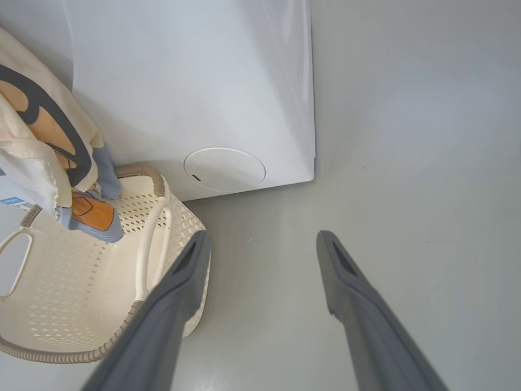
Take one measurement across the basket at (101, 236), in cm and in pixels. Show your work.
True size ~ 26.8 cm
Endpoints: (10, 354), (153, 170)
Size in the image = sqrt((153 - 10)**2 + (354 - 170)**2) = 233 px
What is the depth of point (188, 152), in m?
0.32
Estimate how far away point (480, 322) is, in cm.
25.1
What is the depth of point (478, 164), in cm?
31.4
